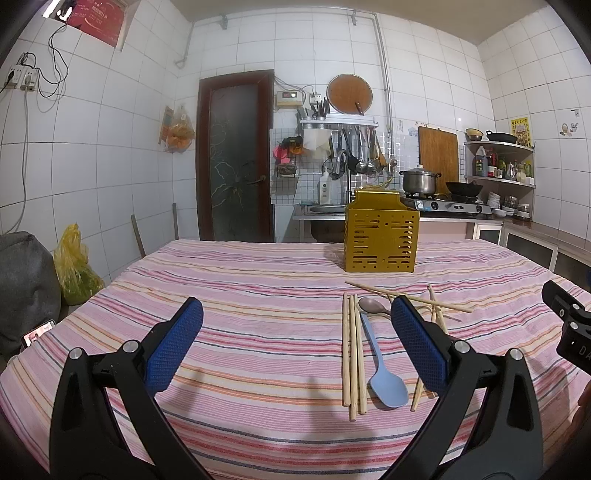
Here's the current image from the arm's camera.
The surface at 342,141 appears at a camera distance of 5.1 feet.
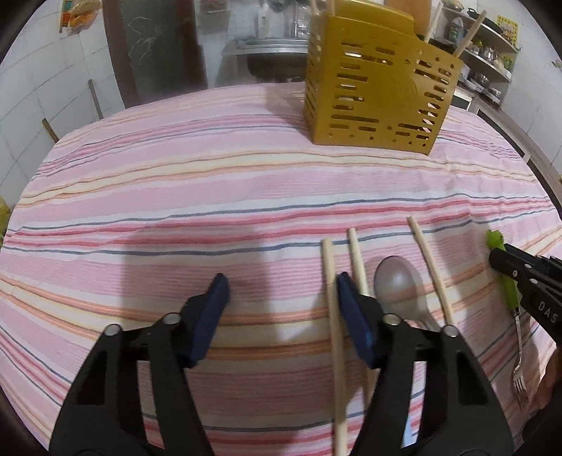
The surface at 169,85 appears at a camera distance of 3.6 feet.
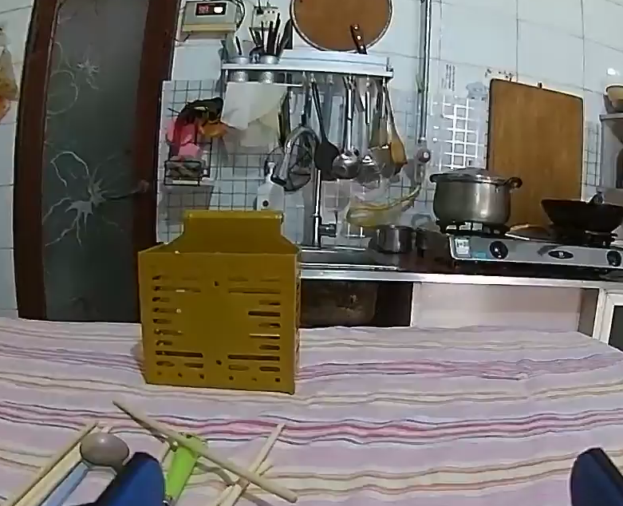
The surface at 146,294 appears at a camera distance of 1.5 feet.
